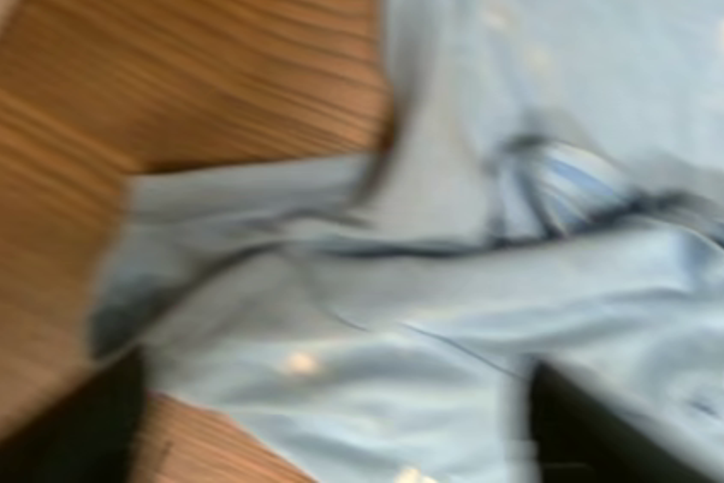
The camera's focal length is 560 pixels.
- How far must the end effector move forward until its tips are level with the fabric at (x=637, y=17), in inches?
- Approximately 6.8 in
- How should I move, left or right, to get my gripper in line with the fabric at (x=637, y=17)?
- Right
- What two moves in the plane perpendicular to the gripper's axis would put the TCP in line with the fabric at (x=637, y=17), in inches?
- 5.0 in to the right / 1.1 in up
